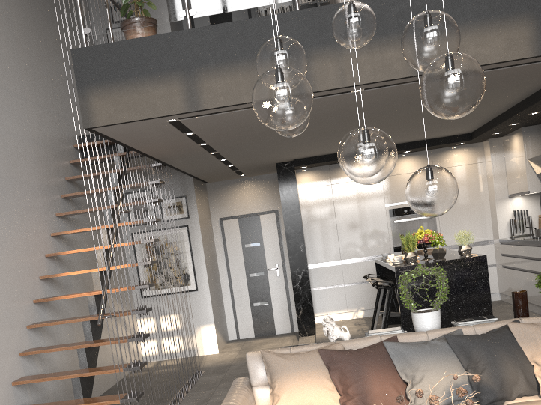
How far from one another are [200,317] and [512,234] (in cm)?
462

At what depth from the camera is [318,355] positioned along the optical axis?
4.39 metres

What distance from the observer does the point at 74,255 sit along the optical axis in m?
7.73

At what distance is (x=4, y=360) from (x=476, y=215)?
678 centimetres

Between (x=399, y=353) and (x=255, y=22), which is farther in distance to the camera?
(x=255, y=22)

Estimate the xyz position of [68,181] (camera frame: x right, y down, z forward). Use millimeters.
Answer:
(-2429, -244, 7987)

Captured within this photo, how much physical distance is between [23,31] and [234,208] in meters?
4.50

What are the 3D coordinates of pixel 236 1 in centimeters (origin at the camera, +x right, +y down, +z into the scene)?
(-26, -149, 524)

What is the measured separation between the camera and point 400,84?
5.32 m

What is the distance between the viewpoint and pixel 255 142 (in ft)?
23.7

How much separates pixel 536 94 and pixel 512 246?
8.97 ft

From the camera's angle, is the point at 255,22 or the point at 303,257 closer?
the point at 255,22

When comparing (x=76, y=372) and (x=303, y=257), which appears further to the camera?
(x=303, y=257)

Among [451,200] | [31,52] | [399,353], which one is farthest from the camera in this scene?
[31,52]

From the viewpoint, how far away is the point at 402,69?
5.06m

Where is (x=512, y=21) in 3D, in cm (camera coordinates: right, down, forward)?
(174, -129, 502)

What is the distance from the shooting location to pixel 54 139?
25.5ft

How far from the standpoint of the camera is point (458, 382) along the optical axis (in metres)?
4.12

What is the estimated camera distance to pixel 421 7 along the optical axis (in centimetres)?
507

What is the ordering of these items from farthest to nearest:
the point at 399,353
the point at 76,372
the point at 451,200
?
the point at 76,372, the point at 399,353, the point at 451,200

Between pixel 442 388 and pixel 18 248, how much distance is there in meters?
4.24

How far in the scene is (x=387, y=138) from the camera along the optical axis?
9.07 ft

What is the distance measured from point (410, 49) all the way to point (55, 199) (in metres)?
5.58
